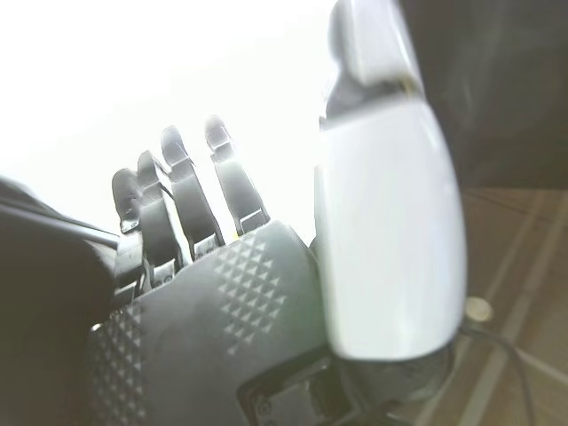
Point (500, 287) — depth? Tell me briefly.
It's about 2.04 metres away.
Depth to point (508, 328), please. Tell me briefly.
It's 1.91 metres away.
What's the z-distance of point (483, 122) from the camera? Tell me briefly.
0.80 metres, roughly.
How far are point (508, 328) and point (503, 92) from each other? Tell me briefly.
approx 1.77 metres
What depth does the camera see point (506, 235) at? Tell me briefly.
Close to 2.17 metres.
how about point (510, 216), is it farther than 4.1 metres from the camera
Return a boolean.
False
